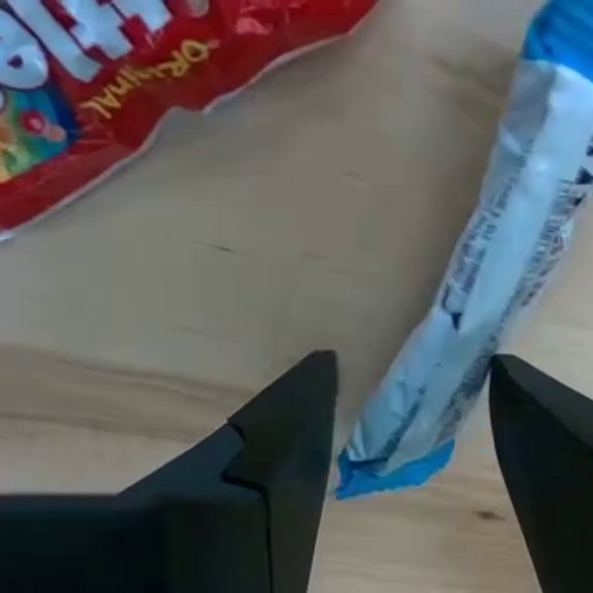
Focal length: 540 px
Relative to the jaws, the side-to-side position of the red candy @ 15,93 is 6 centimetres to the left.
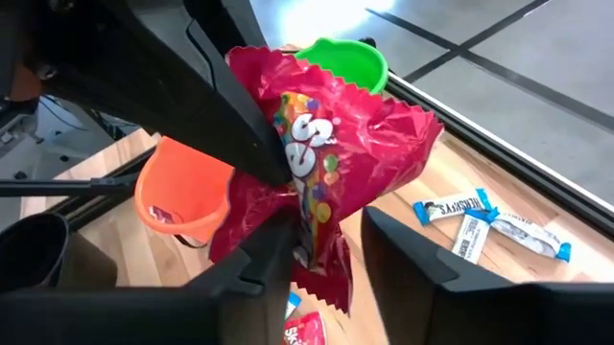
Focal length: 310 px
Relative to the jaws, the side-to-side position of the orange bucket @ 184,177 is 19 centimetres to the left.
